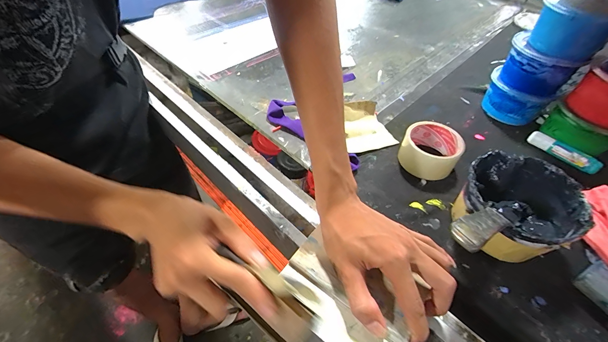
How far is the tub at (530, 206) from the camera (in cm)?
36.9
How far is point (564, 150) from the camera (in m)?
0.486
